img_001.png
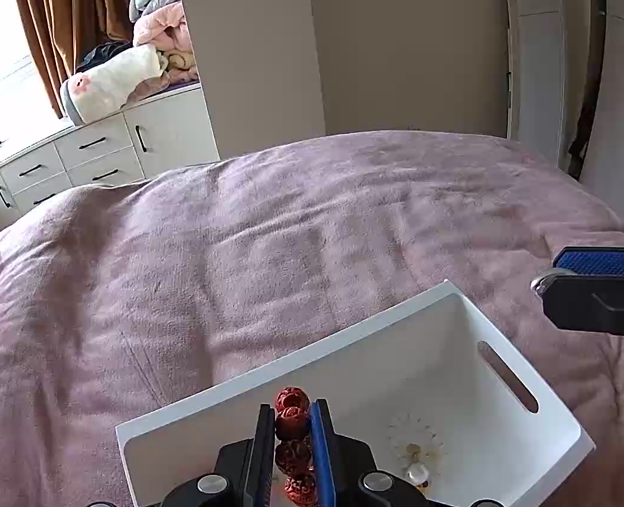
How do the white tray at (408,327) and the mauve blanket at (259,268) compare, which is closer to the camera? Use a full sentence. Comparing how far the white tray at (408,327) and the mauve blanket at (259,268) are from the camera, the nearer is the white tray.
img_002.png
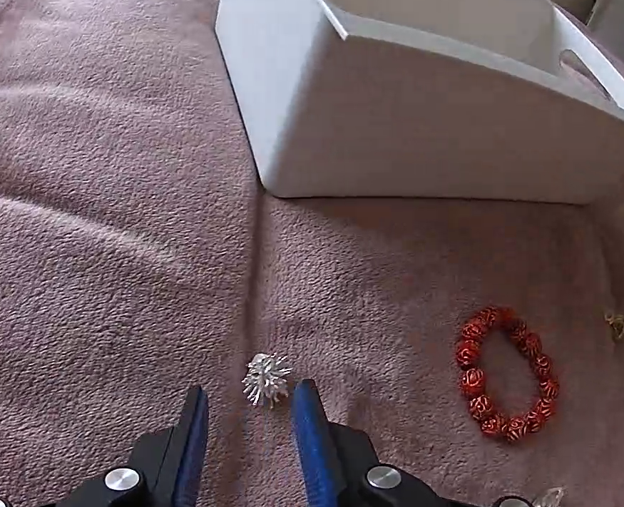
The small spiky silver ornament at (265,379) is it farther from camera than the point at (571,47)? No
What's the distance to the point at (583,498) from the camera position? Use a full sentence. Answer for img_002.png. The point at (583,498) sits 18.9 cm from the camera.
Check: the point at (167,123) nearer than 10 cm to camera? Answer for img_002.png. No
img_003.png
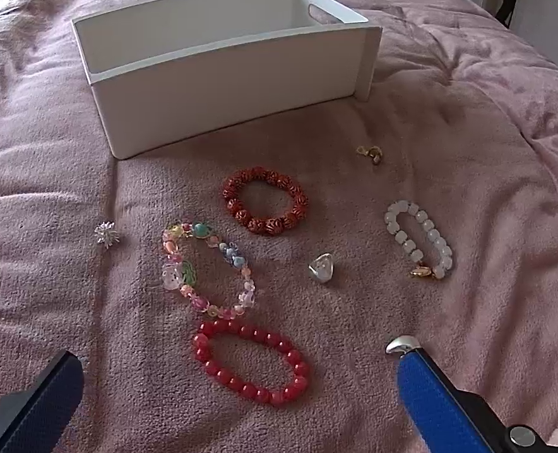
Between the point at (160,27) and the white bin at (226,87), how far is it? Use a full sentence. The distance from the white bin at (226,87) to the point at (160,27) is 15.7 cm.
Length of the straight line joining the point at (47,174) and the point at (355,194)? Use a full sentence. The distance separating the point at (47,174) and the point at (355,194) is roughly 29.0 cm.
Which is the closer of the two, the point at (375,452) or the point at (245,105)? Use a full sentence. When the point at (375,452) and the point at (245,105) are compared by distance to the camera, the closer is the point at (375,452).
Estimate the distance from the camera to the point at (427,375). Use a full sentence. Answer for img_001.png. Looking through the camera, the point at (427,375) is about 33.9 cm away.
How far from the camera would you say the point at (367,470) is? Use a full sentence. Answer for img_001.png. The point at (367,470) sits 8.1 cm from the camera.
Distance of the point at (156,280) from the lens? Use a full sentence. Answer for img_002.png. Seen from the camera, the point at (156,280) lies at a depth of 15.6 cm.
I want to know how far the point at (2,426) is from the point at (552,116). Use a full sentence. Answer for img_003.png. In the real scene, the point at (2,426) and the point at (552,116) are separated by 59.8 cm, point to point.
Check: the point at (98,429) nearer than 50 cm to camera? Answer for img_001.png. Yes
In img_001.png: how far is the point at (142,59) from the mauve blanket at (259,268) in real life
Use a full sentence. The mauve blanket at (259,268) and the point at (142,59) are 128.2 cm apart.
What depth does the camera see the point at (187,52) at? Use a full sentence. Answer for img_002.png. The camera sees the point at (187,52) at a depth of 23.2 cm.
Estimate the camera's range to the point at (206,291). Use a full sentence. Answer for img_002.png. The distance between the camera and the point at (206,291) comes out to 16.4 cm.
